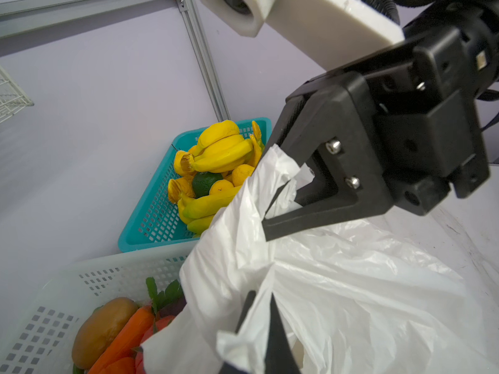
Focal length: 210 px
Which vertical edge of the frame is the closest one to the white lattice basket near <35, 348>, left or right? Left.
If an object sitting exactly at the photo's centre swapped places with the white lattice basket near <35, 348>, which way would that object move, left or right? Left.
